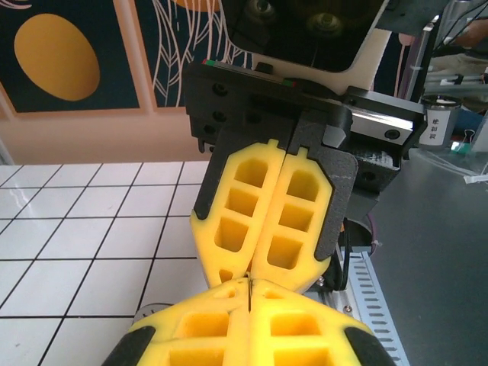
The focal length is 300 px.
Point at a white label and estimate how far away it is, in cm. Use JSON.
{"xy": [438, 118], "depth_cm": 65.9}
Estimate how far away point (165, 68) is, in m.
0.659
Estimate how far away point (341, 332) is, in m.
0.062
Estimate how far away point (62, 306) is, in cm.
42.0
